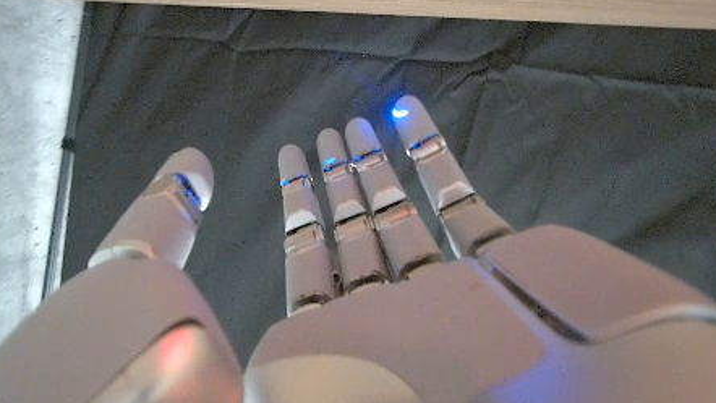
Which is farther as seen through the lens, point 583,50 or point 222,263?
point 222,263

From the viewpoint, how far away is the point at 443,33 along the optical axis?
53.5 cm

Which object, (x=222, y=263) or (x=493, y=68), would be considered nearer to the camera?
(x=493, y=68)

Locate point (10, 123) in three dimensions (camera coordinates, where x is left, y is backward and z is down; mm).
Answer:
(695, -638, -143)

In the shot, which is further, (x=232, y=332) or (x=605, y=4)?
(x=232, y=332)

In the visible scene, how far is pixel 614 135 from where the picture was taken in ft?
1.694

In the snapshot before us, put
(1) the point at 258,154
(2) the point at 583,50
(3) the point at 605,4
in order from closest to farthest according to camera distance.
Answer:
(3) the point at 605,4, (2) the point at 583,50, (1) the point at 258,154

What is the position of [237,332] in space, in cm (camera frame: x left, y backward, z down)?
(22.8, -64.7, 22.5)

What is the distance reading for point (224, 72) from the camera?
0.600 m

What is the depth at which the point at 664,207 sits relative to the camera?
0.520 metres

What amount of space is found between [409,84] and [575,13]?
0.207 meters

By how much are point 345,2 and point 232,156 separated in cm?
29.3

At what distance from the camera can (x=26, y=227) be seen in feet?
2.282

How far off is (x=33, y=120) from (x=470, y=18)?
2.792 feet

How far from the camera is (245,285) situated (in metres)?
0.633

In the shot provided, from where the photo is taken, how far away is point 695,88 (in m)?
0.495

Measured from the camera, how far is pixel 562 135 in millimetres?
525

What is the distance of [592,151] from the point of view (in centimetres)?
52.3

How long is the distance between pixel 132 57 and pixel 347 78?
16.66 inches

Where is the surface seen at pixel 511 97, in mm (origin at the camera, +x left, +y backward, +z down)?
(-206, -529, -132)

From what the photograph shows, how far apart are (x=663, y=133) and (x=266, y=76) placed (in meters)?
0.552

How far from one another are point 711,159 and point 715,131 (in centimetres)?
3.1

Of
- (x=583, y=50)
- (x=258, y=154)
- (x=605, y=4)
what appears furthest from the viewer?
(x=258, y=154)
